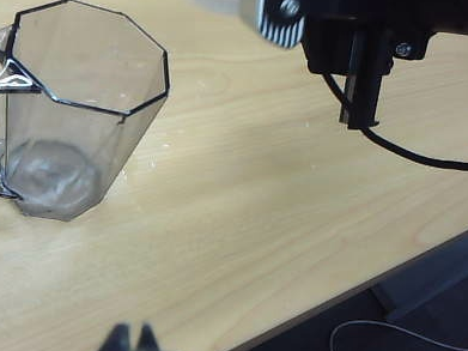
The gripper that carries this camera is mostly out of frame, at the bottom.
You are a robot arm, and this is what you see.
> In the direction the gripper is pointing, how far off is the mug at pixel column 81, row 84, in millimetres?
223 millimetres
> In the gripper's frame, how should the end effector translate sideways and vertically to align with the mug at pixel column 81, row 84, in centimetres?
left 5.3 centimetres, then down 5.1 centimetres
